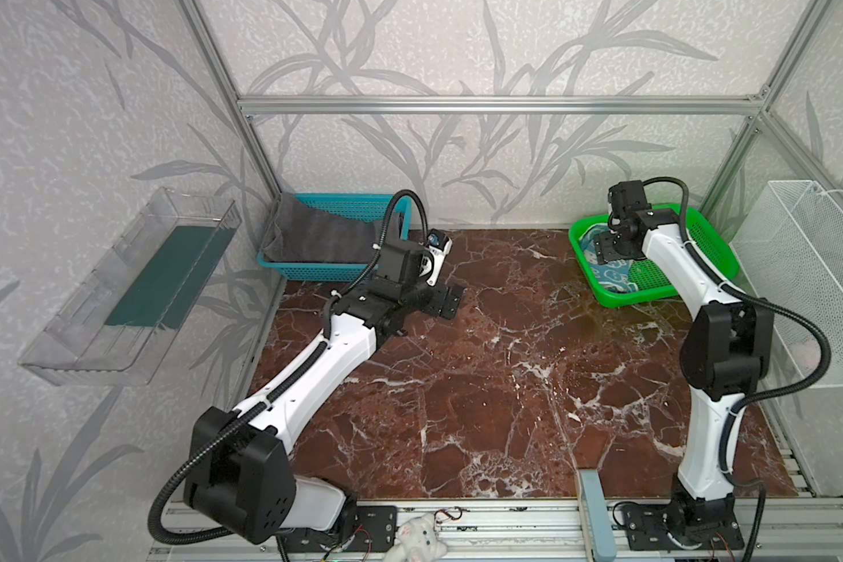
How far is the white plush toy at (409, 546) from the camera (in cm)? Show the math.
Edge pixels: (382, 560), (436, 533)
Real span ~ 9.8 cm
Span in the image = sqrt((436 - 382)**2 + (560 - 533)**2) = 60 px
Focal length ~ 420 px
Distance = focal length * real span / span in the image = 420 * 9.8 / 60 = 68.6 cm
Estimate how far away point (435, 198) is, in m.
1.203
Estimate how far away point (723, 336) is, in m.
0.546
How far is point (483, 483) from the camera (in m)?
0.805
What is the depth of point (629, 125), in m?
1.042
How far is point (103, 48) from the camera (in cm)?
64.3
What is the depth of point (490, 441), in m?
0.855
